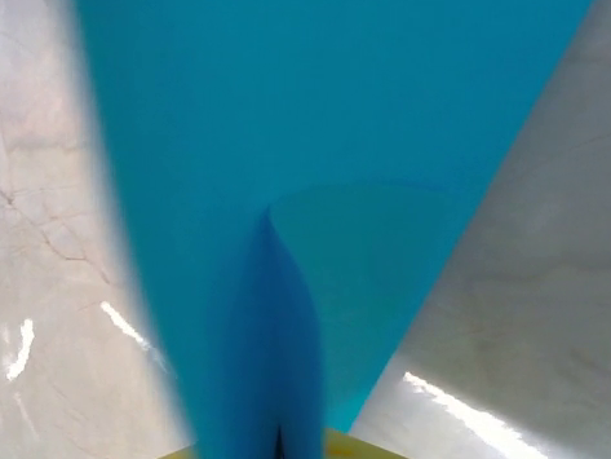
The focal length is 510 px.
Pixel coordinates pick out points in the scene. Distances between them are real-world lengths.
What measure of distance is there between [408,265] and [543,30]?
0.047 metres

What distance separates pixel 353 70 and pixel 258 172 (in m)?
0.031

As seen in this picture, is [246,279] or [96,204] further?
[96,204]

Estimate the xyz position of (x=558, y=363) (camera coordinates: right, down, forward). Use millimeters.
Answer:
(47, 25, 97)

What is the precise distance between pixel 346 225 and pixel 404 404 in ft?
0.138

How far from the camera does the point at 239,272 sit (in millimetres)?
121

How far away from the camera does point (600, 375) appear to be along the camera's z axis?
94 mm

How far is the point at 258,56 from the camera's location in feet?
0.373

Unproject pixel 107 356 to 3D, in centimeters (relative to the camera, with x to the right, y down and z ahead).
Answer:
(-6.4, 4.1, 15.8)

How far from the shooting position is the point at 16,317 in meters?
0.179

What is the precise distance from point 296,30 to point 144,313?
3.52 inches

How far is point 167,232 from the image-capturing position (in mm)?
131

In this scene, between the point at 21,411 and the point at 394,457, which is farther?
the point at 21,411

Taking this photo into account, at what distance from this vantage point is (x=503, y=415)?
0.103m

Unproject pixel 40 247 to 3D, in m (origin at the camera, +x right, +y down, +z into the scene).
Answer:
(-0.089, 0.006, 0.165)

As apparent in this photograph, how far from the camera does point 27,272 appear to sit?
171 millimetres

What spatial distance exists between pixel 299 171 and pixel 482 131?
3.8cm

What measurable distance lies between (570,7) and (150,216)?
10.2 centimetres

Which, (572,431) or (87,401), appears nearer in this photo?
(572,431)

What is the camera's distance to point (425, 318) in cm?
10.7

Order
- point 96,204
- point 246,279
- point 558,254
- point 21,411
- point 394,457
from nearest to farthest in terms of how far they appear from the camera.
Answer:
point 394,457
point 558,254
point 246,279
point 96,204
point 21,411

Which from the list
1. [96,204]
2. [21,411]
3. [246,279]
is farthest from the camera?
[21,411]

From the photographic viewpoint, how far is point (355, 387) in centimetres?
11.5
